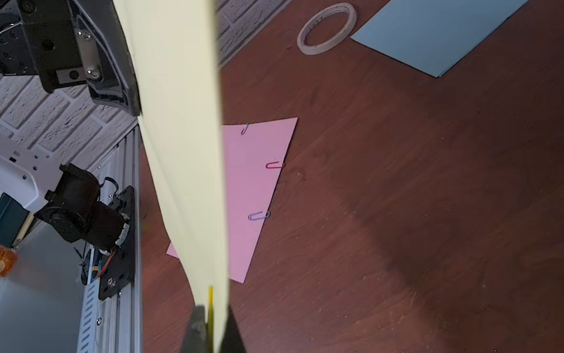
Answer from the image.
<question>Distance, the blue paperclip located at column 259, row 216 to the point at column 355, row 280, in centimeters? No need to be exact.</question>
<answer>About 13 cm, straight-line.</answer>
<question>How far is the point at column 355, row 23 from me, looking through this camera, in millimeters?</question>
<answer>Somewhere near 474 mm.</answer>
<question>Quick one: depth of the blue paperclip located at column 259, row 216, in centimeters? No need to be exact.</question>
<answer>The depth is 39 cm.</answer>
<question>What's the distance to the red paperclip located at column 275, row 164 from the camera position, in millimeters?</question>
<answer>415 mm, roughly.</answer>
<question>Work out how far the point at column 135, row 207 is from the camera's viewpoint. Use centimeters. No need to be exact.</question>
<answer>Depth: 55 cm.</answer>
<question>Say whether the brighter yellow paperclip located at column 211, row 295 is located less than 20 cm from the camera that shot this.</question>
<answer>Yes.</answer>
